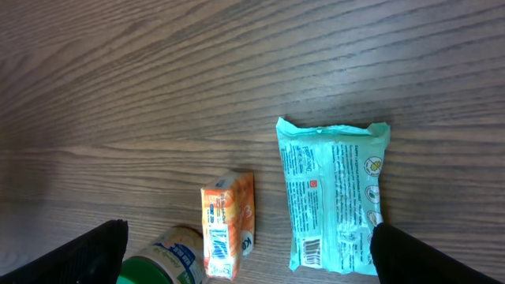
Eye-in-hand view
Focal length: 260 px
**The barcode at pixel column 218, row 233 left of the gripper? Yes or no?**
Yes

**Are the gripper fingertips closer than 13 centimetres to the orange packet at pixel column 229, row 192? Yes or no?**
Yes

**how far ahead of the gripper tips is the barcode at pixel column 218, row 233 along its axis**
Approx. 7.3 centimetres

